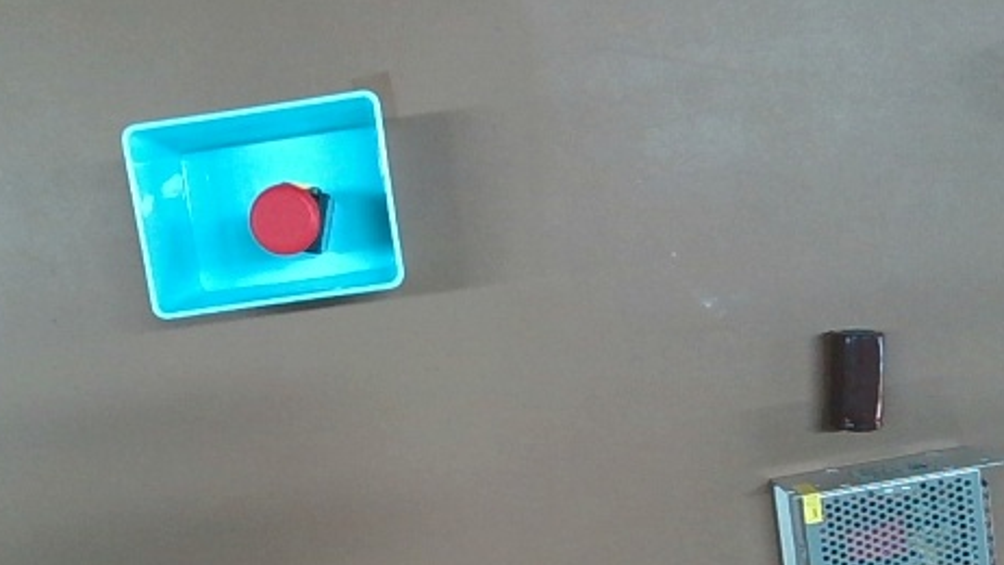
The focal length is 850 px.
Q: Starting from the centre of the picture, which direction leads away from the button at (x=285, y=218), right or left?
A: right
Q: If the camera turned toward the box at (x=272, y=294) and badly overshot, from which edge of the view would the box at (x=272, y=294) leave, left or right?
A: right
